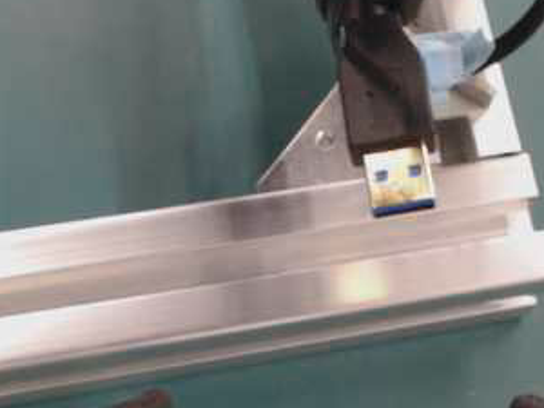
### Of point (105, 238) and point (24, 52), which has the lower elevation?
Point (24, 52).

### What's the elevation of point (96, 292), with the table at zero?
0.025 metres.

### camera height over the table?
0.256 metres.

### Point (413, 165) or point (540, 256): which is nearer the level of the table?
Point (540, 256).

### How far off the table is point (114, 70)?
0.000 metres.

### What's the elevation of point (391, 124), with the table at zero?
0.064 metres.

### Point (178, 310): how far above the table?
0.028 metres.

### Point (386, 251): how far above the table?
0.023 metres.

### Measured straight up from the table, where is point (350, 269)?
0.028 metres.

